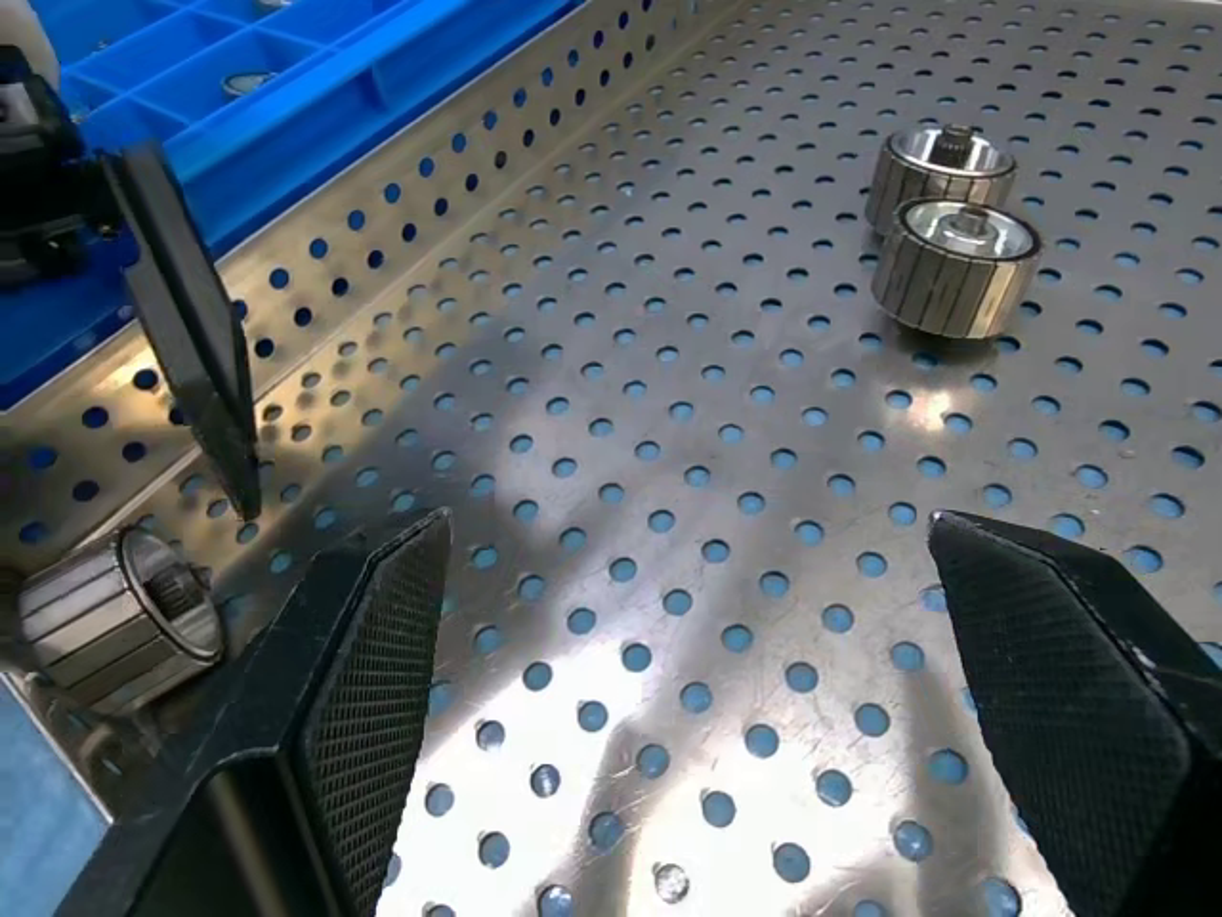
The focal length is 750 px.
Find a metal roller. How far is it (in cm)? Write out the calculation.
Location: (957, 266)
Endpoints: (884, 245), (1023, 291)
Size in the image = √((1023 − 884)² + (291 − 245)²) = 146 px
Physical size ≈ 3.4 cm
Distance from the camera = focal length × physical size / size in the image = 750 × 3.4 / 146 = 17.5 cm
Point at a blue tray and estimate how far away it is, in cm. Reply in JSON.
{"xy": [358, 65], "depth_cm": 21.2}
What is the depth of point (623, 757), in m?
0.145
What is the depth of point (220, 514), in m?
0.196
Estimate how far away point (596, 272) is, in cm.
23.1
